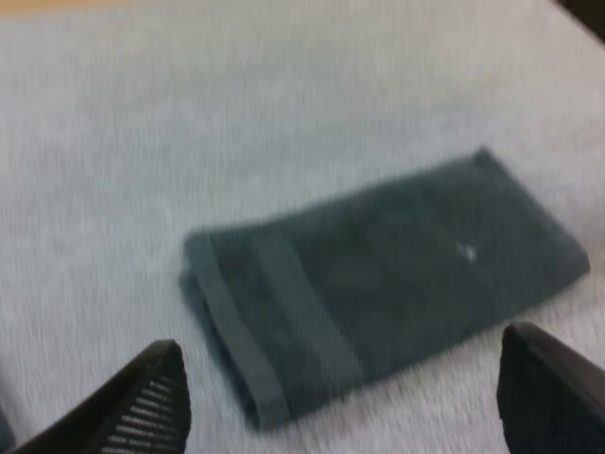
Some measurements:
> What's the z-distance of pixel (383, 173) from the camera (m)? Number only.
0.382
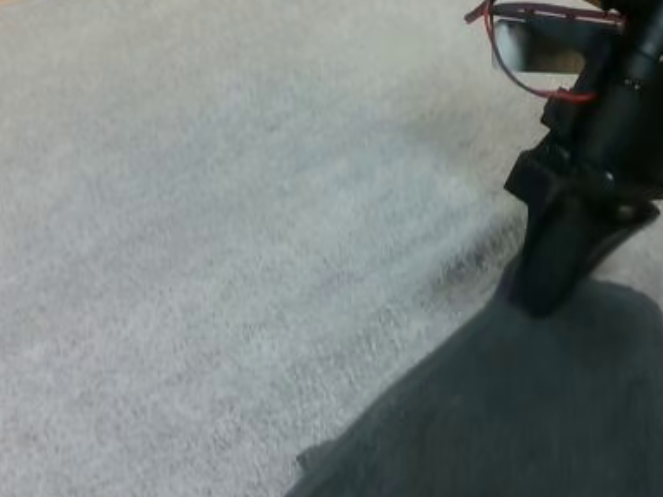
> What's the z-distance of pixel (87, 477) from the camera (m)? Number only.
0.392
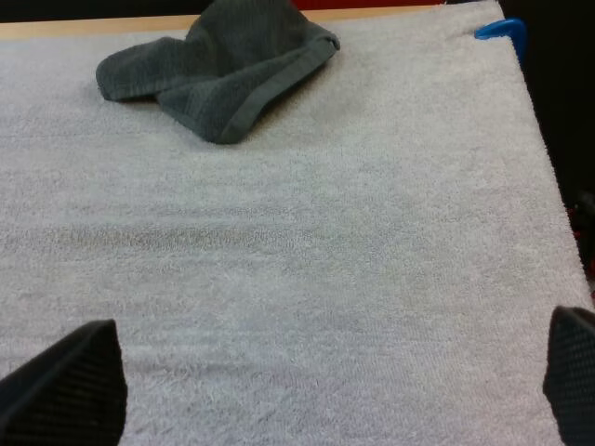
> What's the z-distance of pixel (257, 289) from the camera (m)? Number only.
0.407
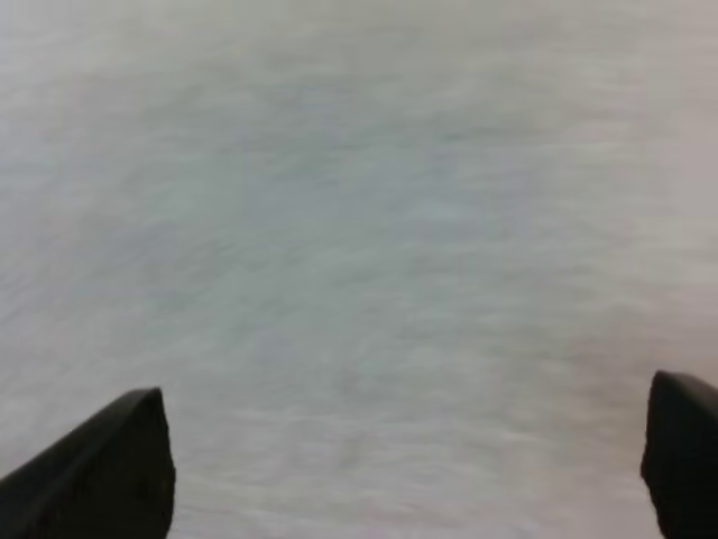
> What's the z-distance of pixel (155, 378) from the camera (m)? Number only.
0.404
